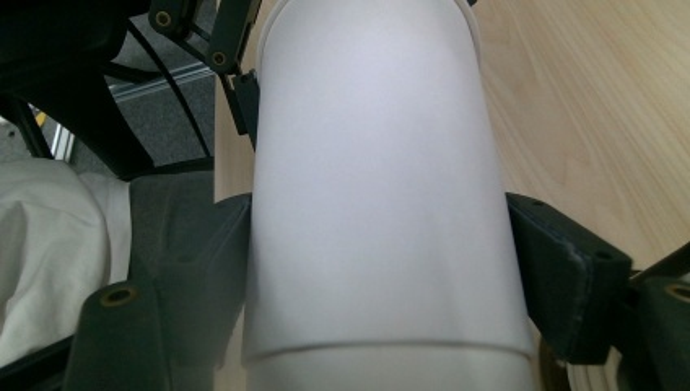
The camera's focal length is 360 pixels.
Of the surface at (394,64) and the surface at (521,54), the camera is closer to the surface at (394,64).
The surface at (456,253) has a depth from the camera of 7 centimetres.
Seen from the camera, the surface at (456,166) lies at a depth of 8 centimetres.
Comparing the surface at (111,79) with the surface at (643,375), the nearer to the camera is the surface at (643,375).
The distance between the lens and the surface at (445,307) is 7 centimetres.
